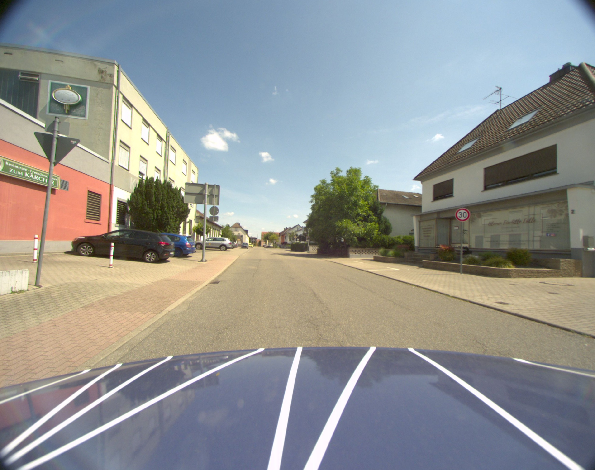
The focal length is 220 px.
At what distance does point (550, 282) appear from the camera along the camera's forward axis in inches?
317

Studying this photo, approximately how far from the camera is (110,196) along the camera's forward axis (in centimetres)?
1311

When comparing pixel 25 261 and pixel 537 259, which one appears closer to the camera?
pixel 25 261

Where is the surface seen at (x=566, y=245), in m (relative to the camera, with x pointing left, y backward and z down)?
(-12.18, -9.60, 0.47)

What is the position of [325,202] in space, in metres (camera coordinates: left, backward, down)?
(-3.00, -22.80, -3.34)

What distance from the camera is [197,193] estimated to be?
13275 mm

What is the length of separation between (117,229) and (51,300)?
1120 cm

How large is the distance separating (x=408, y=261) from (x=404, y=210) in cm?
1358

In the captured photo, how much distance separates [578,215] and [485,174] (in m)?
5.77

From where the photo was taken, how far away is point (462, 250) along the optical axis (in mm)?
14288

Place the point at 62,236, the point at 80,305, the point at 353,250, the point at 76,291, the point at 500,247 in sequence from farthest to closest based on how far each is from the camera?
1. the point at 353,250
2. the point at 500,247
3. the point at 62,236
4. the point at 76,291
5. the point at 80,305

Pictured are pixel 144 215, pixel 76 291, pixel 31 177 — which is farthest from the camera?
pixel 144 215

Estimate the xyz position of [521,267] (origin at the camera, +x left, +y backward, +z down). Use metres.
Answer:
(-9.81, -9.30, 1.44)

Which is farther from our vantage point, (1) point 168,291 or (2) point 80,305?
(1) point 168,291

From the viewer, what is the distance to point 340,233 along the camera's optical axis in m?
22.1

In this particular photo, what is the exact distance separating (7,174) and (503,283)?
59.6ft

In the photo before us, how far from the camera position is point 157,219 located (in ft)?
48.8

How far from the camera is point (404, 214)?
26125mm

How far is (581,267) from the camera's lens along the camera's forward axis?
898 cm

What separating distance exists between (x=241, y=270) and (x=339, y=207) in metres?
15.7

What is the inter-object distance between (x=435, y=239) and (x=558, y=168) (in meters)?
7.40

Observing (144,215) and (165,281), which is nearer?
(165,281)

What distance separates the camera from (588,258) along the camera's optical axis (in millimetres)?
9083
